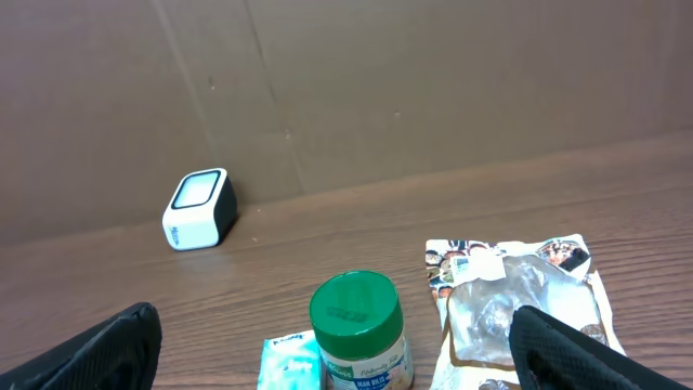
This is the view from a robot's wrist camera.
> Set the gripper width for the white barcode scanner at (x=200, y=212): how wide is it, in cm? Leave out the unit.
11.4
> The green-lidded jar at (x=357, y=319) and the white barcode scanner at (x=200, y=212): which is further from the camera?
white barcode scanner
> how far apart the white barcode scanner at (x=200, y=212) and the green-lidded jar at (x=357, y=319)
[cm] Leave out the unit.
37.8
